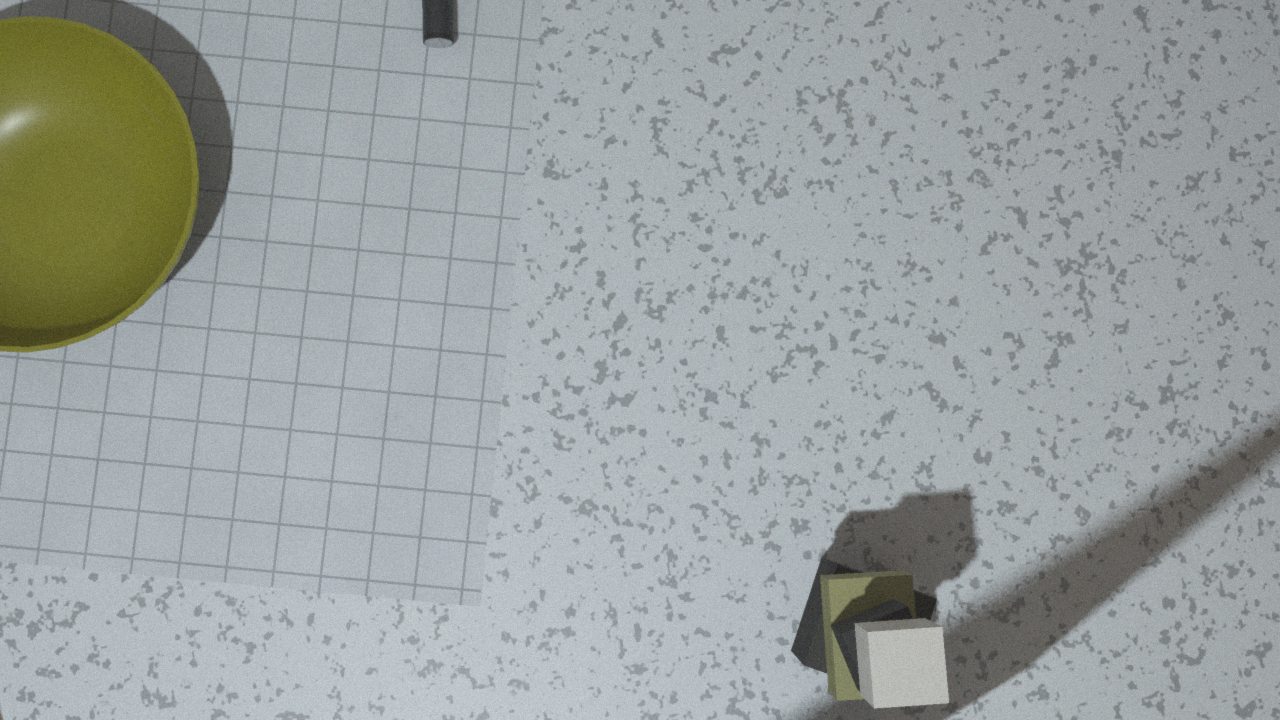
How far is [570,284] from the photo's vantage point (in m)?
0.735

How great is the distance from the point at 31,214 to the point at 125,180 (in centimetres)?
5.8

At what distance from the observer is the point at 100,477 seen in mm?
724

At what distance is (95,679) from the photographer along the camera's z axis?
714 millimetres

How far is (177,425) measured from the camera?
72.7 cm

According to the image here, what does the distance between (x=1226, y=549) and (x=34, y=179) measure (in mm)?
729

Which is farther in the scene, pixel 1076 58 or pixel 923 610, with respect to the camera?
pixel 1076 58

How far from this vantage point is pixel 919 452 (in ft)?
2.385

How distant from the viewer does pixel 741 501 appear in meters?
0.724

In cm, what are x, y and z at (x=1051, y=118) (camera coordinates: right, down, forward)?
(24.6, -14.4, 74.5)

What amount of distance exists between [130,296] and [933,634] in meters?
0.474

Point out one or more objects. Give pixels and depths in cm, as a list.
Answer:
- cube (901, 663): 56.5 cm

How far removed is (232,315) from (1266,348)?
1.993 ft

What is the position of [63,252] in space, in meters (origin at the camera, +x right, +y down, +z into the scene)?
(-0.338, -0.063, 0.732)

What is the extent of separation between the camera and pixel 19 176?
2.413ft

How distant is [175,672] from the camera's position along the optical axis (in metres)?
0.714

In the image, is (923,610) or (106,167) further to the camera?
(106,167)
